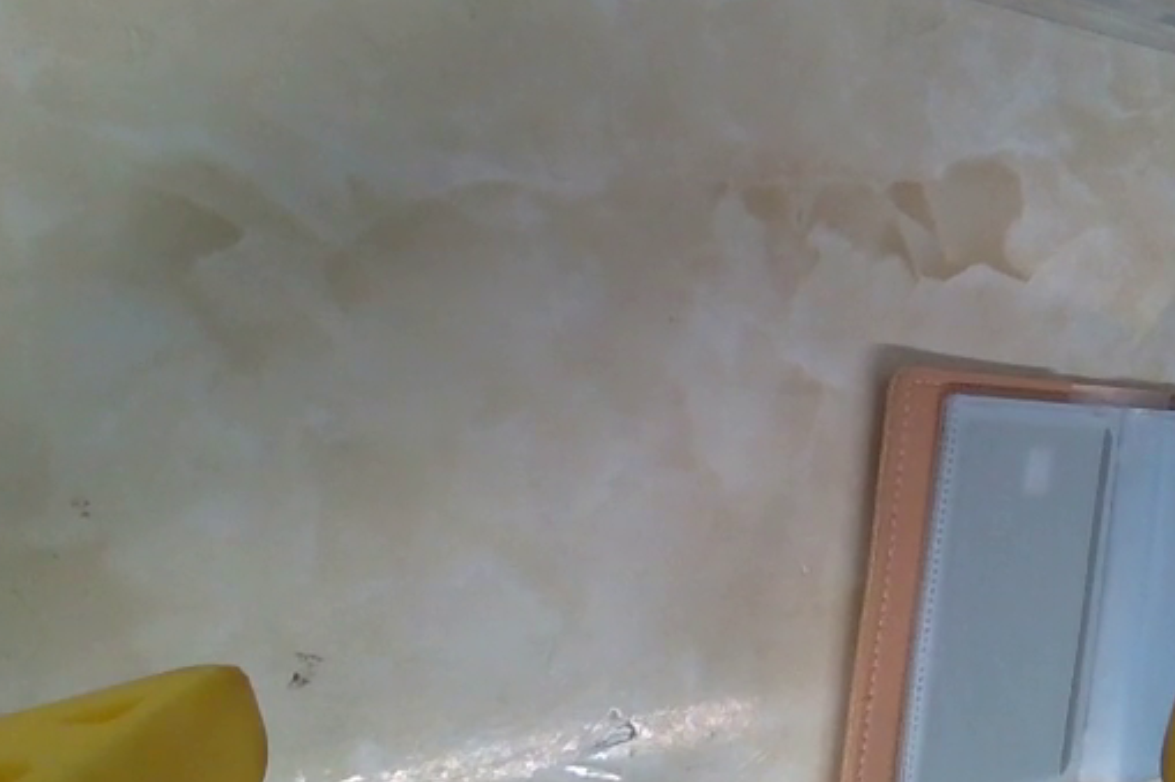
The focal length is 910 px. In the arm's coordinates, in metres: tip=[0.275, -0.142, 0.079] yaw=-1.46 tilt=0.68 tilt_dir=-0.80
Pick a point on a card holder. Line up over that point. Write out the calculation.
Card holder: at (1072, 554)
Spot straight below the gripper: (492, 574)
Error right in the picture ~ 0.135 m
Error up in the picture ~ -0.011 m (measured parallel to the ground, though from here the point appears above the landing spot)
Picture right, in the arm's axes = (cos(yaw), sin(yaw)) = (cos(-1.46), sin(-1.46)) = (0.111, -0.994)
Picture up, in the arm's axes = (-sin(yaw), cos(yaw)) = (0.994, 0.111)
Move = error right * picture right + error up * picture up = 0.135 * (0.111, -0.994) + (-0.011) * (0.994, 0.111) = (0.004, -0.135) m
Target = tip + move = (0.275, -0.142) + (0.004, -0.135) = (0.279, -0.277) m
Length of the move = sqrt(0.004**2 + (-0.135)**2) = 0.135 m
Already lined up (within 0.02 m)? 0.135 >= 0.02, so no
